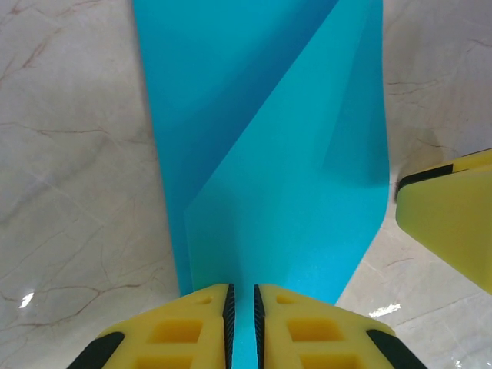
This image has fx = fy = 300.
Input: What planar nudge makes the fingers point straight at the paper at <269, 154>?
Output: Right: 0.9 cm and up: 3.6 cm.
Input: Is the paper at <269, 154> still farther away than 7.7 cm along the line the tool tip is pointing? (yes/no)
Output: No.
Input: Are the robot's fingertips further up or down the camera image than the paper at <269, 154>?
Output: Down.
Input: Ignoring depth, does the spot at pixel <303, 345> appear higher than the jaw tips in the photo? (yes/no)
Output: No.
